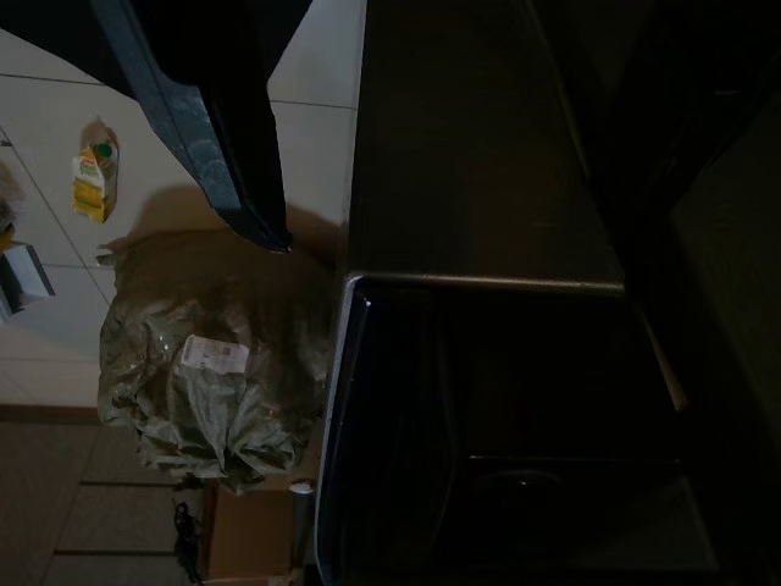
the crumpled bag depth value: 951 mm
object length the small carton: 209 mm
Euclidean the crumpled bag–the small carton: 437 mm
